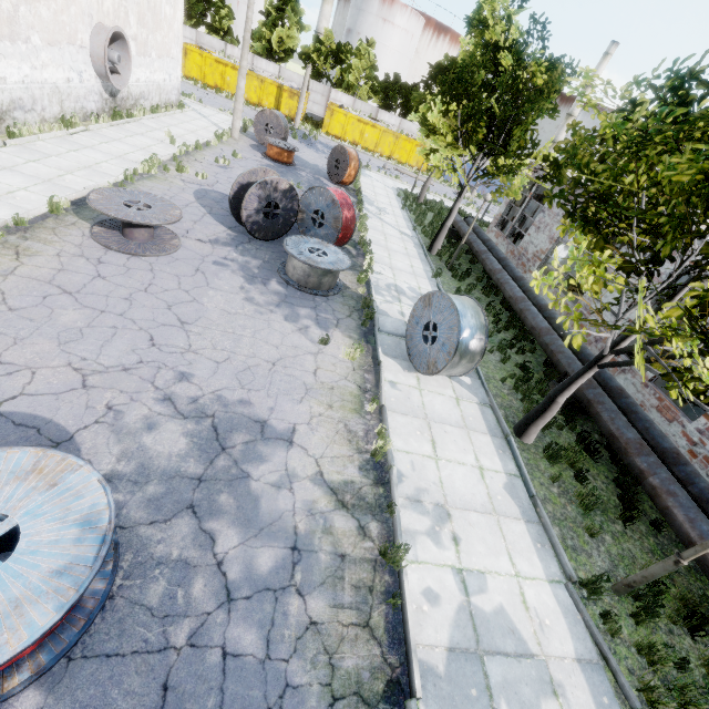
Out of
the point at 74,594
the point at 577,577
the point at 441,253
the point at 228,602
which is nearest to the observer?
the point at 74,594

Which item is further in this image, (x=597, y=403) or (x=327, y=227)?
(x=327, y=227)

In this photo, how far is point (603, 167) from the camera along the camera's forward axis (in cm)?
521

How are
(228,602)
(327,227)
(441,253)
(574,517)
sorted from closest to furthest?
(228,602)
(574,517)
(327,227)
(441,253)

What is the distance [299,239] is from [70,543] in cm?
923

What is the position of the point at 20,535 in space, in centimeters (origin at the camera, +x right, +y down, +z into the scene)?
(-310, 168, 329)

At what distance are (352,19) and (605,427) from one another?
259 ft

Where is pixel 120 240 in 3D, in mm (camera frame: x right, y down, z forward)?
(-5979, -2898, 9047)

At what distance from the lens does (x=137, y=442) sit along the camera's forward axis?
206 inches

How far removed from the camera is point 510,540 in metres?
6.14

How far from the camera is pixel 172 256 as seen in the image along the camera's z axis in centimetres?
939

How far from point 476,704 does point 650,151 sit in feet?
24.3

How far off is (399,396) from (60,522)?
6.12 m

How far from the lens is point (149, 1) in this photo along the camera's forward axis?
17328mm

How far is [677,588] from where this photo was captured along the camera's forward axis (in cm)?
655

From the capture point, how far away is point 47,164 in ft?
36.0

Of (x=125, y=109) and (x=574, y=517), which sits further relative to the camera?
(x=125, y=109)

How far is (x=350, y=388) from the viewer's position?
7766mm

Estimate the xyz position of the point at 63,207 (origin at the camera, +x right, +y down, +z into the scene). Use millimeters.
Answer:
(-7735, -3904, 9430)

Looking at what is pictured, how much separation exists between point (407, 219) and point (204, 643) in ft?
68.5

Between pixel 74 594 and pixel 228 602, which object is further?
pixel 228 602

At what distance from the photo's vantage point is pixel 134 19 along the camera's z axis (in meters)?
16.6

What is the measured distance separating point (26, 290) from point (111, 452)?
13.9 ft
